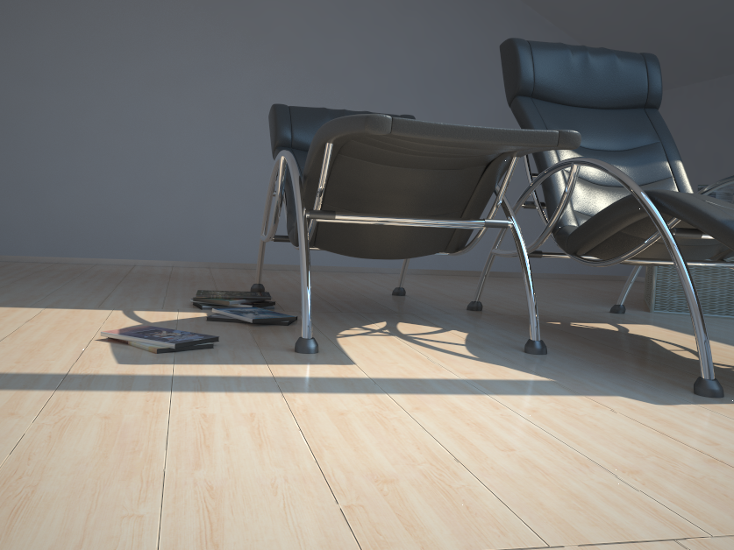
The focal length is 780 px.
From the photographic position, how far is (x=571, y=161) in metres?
2.76

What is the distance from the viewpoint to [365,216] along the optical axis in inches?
103

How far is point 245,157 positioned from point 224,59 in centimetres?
69

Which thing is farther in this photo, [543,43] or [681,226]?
[543,43]

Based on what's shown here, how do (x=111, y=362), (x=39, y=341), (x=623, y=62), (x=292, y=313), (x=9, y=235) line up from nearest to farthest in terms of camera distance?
(x=111, y=362) < (x=39, y=341) < (x=292, y=313) < (x=623, y=62) < (x=9, y=235)

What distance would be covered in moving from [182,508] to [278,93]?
470 cm

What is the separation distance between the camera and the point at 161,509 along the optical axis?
3.61ft

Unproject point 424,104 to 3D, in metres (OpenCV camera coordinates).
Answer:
(0.42, -1.27, 5.75)

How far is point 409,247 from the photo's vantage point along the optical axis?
10.0 feet

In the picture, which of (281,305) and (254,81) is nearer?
(281,305)

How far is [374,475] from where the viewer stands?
1276mm

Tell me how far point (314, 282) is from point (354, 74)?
175cm

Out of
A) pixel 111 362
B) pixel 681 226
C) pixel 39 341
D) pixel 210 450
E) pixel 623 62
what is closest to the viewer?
pixel 210 450

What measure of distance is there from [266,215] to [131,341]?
57.6 inches

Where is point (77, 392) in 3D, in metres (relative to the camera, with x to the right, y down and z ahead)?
(-0.64, 0.26, 1.74)

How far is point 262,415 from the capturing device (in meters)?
1.62

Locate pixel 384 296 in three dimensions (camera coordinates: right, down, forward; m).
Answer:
(0.09, 0.11, 4.13)

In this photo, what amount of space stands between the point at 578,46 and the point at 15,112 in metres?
3.66

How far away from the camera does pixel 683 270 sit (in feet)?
6.98

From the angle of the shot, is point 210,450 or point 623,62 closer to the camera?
point 210,450

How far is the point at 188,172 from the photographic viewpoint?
5419mm

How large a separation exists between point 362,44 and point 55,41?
2075mm

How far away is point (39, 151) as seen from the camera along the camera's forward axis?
5.20m
